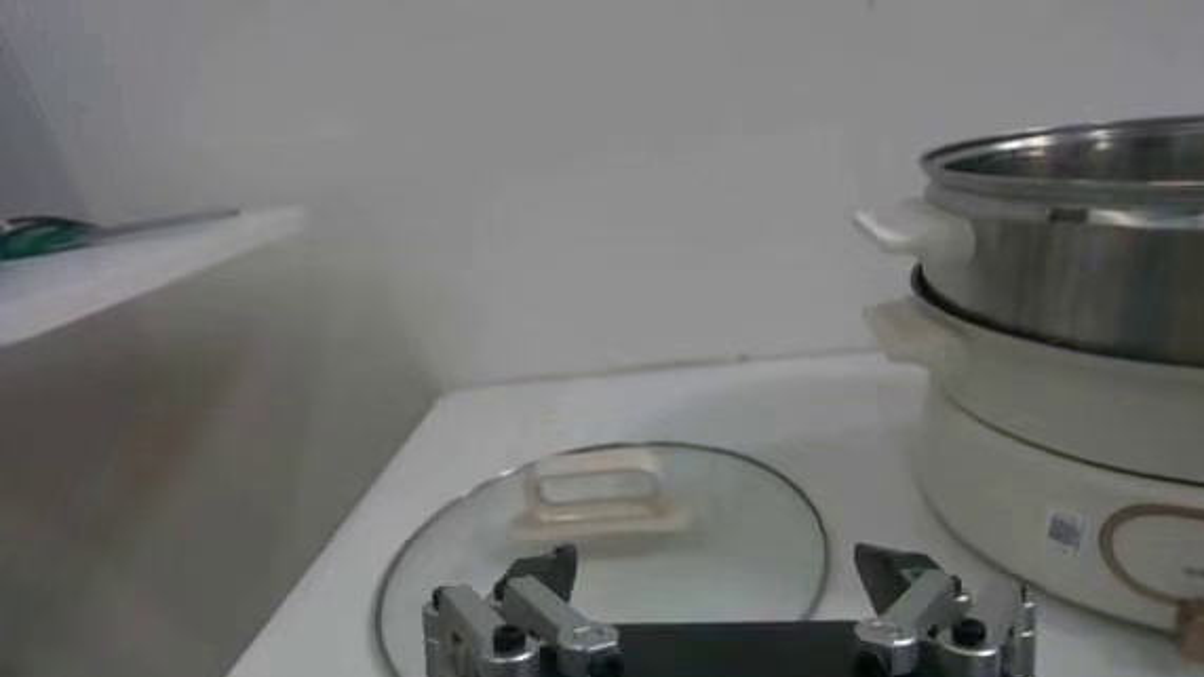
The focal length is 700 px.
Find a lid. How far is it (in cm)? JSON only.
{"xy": [690, 526], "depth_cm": 46.7}
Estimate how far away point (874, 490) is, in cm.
49.0
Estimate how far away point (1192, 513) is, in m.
0.304
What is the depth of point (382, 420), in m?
0.750
